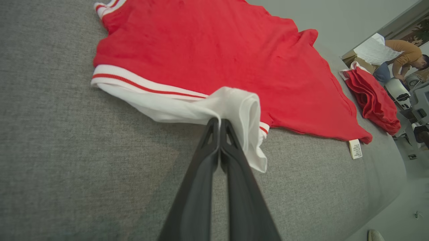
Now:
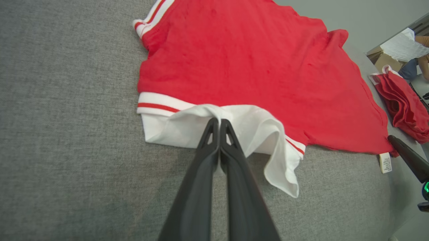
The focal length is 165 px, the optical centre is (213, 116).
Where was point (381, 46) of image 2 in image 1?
[355, 50]
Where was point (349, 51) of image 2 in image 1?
[321, 50]
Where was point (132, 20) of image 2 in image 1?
[94, 4]
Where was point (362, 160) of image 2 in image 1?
[331, 146]
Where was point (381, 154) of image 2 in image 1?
[351, 141]
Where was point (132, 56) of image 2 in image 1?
[92, 36]
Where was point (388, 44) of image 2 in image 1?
[361, 49]
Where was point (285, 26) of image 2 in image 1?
[256, 22]
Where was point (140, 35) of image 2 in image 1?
[101, 16]
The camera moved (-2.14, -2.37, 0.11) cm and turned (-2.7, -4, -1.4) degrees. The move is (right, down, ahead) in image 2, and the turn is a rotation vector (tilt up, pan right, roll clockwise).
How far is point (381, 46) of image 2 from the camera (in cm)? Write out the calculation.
Match in image 1: (355, 50)
Lens distortion: too large to triangulate
Estimated depth ~ 81.5 cm
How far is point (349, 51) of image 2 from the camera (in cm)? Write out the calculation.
Match in image 1: (321, 50)
Lens distortion: too large to triangulate
Estimated depth ~ 36.7 cm
